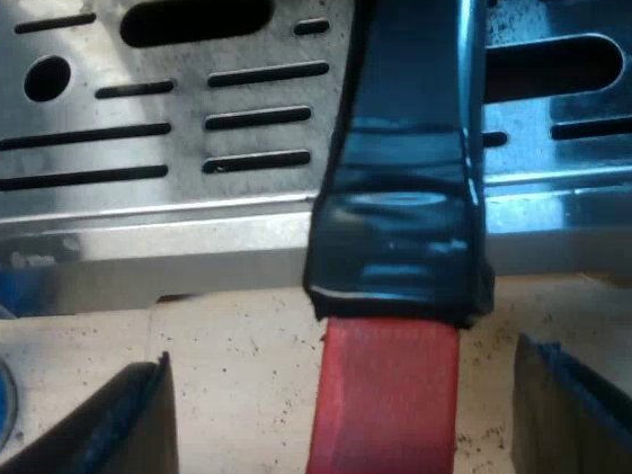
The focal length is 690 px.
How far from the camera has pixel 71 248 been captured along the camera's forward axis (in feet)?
0.774

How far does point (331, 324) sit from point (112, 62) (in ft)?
0.612

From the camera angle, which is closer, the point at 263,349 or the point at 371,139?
the point at 371,139

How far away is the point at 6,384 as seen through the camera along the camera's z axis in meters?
0.282

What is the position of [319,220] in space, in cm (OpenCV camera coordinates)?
(0.1, -0.3, 10.2)

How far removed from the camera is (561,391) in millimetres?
95

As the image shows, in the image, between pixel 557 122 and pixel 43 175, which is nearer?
pixel 557 122

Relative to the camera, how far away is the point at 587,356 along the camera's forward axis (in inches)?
9.20

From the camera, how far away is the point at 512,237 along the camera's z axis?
0.672 ft

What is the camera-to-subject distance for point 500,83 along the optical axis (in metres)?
0.217

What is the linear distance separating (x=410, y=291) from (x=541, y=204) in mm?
117

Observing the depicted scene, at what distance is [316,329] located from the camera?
0.858ft

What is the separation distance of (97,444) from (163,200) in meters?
0.150

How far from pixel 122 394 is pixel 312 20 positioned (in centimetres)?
17.1

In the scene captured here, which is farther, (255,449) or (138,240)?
(255,449)

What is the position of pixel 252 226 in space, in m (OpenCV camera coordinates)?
(-0.020, -0.003, 0.221)

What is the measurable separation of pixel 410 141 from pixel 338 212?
0.015 meters

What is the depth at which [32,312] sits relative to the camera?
0.273 metres

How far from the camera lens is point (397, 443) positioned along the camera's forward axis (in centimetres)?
9.2

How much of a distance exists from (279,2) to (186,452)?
167mm

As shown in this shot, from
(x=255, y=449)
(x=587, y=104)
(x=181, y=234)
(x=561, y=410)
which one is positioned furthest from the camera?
(x=255, y=449)

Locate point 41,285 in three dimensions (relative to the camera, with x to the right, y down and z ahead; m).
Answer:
(-0.098, 0.017, 0.251)

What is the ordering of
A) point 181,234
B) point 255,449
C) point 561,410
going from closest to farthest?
point 561,410 → point 181,234 → point 255,449
